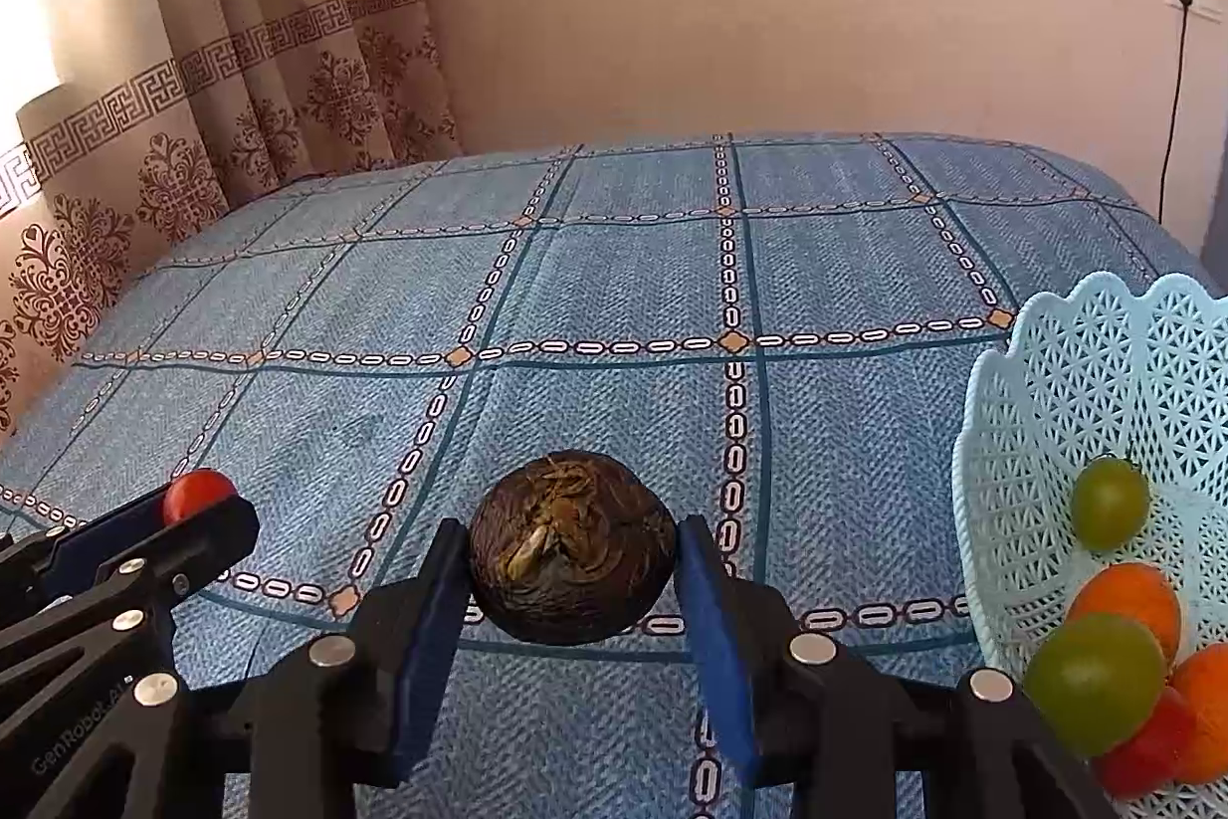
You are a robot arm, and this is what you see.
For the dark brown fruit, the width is 1.6 inches.
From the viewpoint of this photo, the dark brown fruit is 4.1 inches away.
